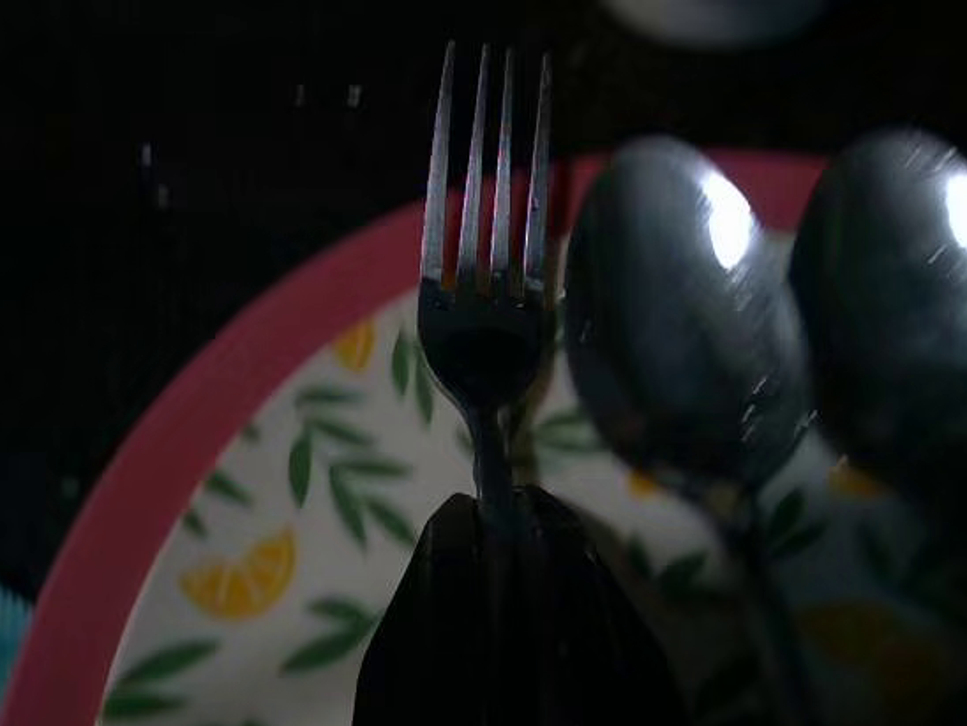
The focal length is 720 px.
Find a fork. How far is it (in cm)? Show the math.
Pixel: (482, 317)
Edge pixels: (420, 293), (544, 294)
Size in the image = sqrt((544 - 420)^2 + (294 - 293)^2) = 124 px
Physical size ≈ 2.2 cm
Depth = focal length * physical size / size in the image = 720 * 2.2 / 124 = 12.8 cm
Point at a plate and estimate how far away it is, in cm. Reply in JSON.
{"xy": [258, 511], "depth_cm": 11.9}
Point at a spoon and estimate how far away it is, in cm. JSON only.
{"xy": [685, 354], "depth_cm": 11.2}
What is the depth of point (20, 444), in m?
0.143
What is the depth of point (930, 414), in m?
0.109
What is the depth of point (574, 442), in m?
0.123
